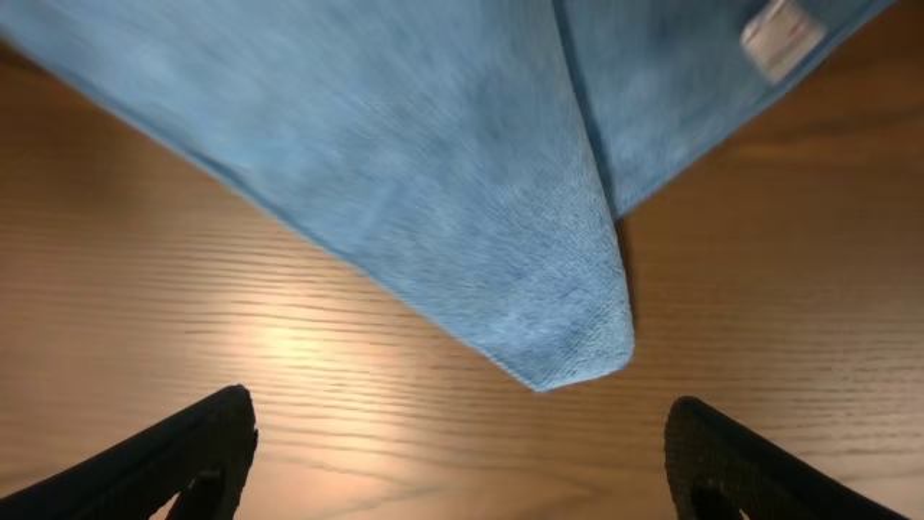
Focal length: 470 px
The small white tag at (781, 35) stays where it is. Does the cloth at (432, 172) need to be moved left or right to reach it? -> right
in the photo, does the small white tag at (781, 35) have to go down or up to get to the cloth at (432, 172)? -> down
